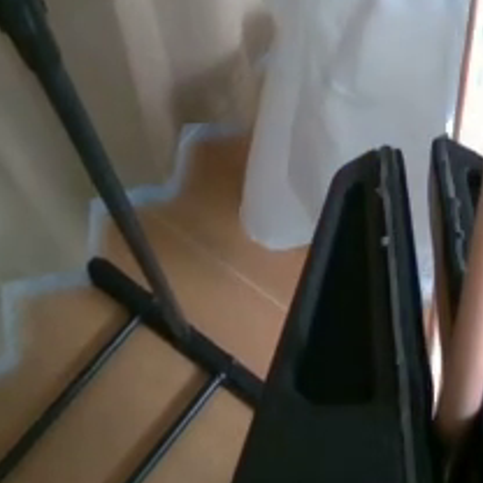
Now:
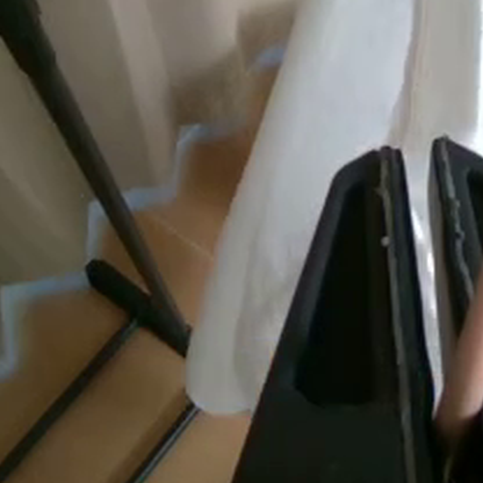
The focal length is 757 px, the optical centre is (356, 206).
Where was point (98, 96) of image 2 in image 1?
[102, 94]
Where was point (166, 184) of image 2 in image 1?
[168, 182]
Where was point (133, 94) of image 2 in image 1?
[136, 92]
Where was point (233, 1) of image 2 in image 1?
out of view
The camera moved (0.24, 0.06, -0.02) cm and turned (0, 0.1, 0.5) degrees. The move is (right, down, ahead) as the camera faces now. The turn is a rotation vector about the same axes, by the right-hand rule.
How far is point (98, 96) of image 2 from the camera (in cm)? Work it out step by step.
Match in image 1: (102, 94)
Lens distortion: small
Without the rotation = (102, 94) rotated by (0, -0.1, -0.5) degrees = (100, 96)
Parallax in x = 100 - 98 = 2 px, too small to triangulate
Depth ~ 98.5 cm
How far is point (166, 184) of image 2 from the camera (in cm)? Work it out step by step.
Match in image 1: (168, 182)
Lens distortion: small
Without the rotation = (168, 182) rotated by (0, -0.1, -0.5) degrees = (166, 184)
Parallax in x = 166 - 166 = 0 px, too small to triangulate
Depth ~ 130.8 cm
